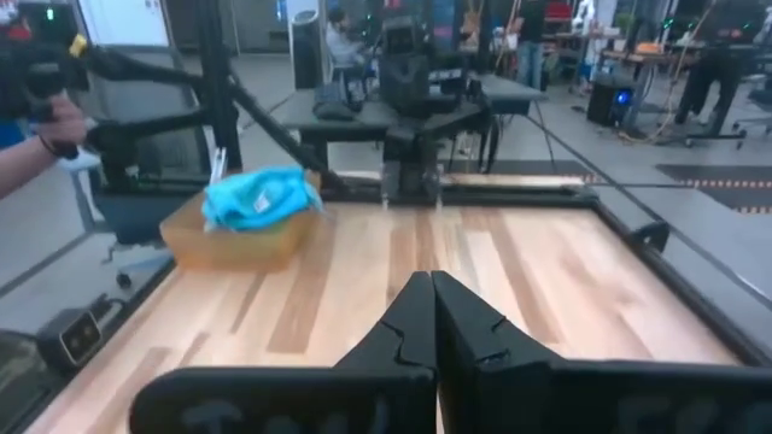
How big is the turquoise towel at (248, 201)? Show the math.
Physical span: about 16.1 cm
Edge pixels: (202, 211), (313, 188)
Span in pixels = sqrt((313 - 202)^2 + (211 - 188)^2) = 113 px
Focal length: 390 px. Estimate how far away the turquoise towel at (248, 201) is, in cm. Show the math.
Depth = focal length * physical span / span in pixels = 390 * 16.1 / 113 = 55.6 cm
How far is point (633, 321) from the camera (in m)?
0.493
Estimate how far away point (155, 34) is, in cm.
295.7
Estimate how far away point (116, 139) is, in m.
0.765
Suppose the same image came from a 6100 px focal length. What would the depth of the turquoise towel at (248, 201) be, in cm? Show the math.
Depth = focal length * physical span / span in pixels = 6100 * 16.1 / 113 = 869.1 cm
